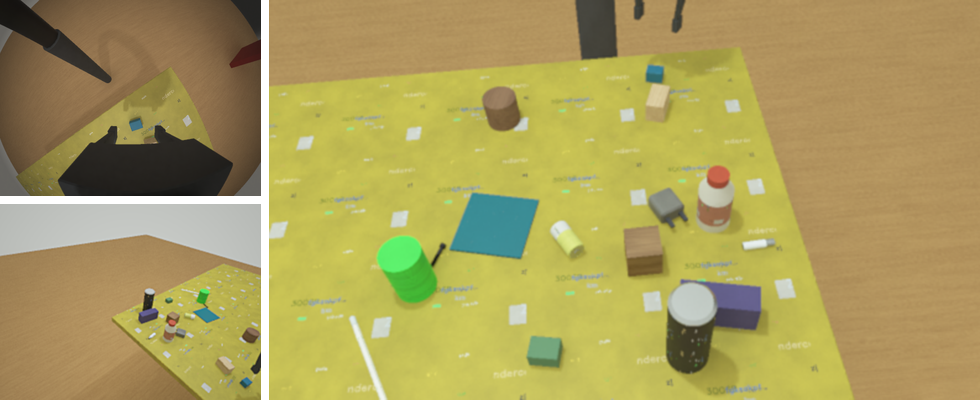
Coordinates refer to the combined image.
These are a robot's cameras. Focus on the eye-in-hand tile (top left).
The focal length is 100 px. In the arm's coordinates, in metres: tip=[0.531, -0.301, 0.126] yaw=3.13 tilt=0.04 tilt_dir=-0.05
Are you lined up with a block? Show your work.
Block: at (135, 124)
Where the gripper would land: (134, 118)
Offset right in the image ≈ 0.001 m
Offset up in the image ≈ -0.011 m
Image right, in the arm's axes = (cos(yaw), sin(yaw)) = (cos(3.13), sin(3.13)) = (-1.000, 0.012)
Image up, in the arm's axes = (-sin(yaw), cos(yaw)) = (-0.012, -1.000)
Move = offset right · image right + offset up · image up = 0.001 · (-1.000, 0.012) + (-0.011) · (-0.012, -1.000) = (-0.001, 0.011) m
Goal = tip + move = (0.531, -0.301) + (-0.001, 0.011) = (0.530, -0.290) m
Distance to move = √((-0.001)² + 0.011²) = 0.011 m
Lined up (within 0.02 m)? 0.011 < 0.02, so yes
